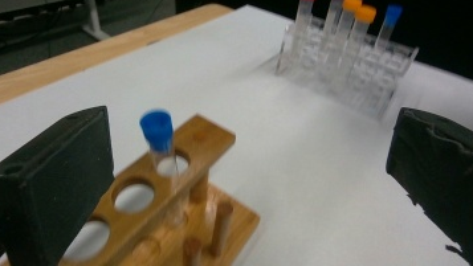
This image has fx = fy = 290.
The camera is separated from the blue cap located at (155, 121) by 5.8 inches.
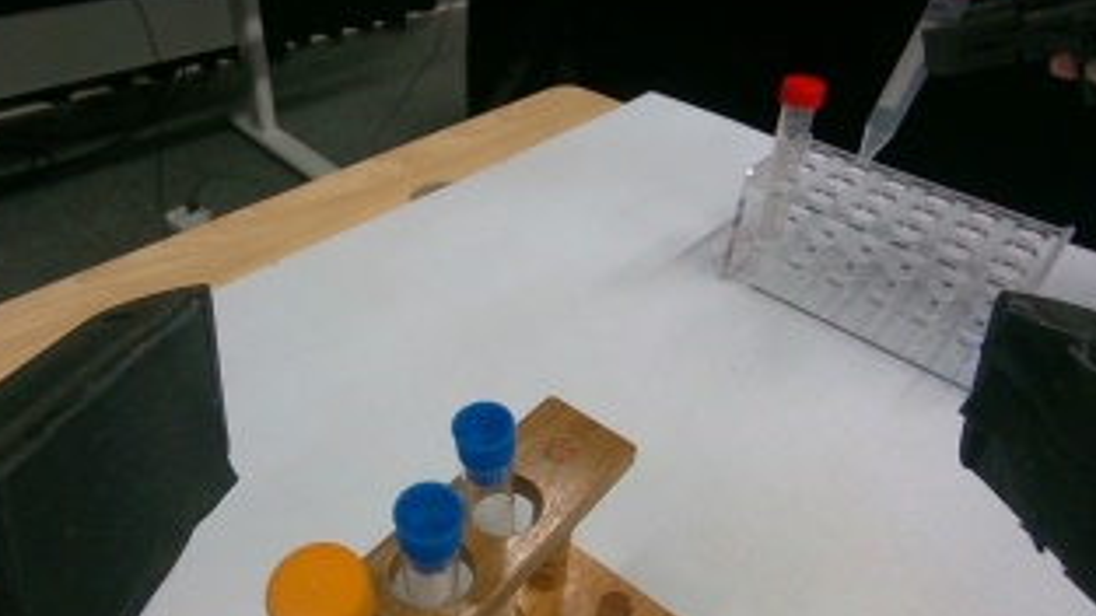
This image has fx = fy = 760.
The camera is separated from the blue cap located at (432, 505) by 6.9 inches.
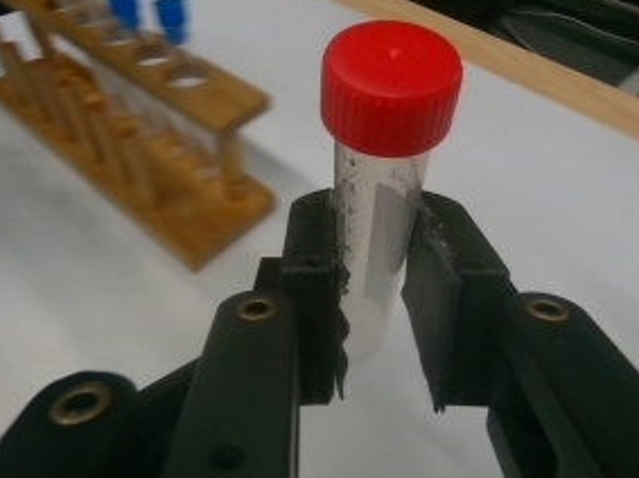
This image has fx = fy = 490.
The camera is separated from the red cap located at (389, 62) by 2.3 inches.
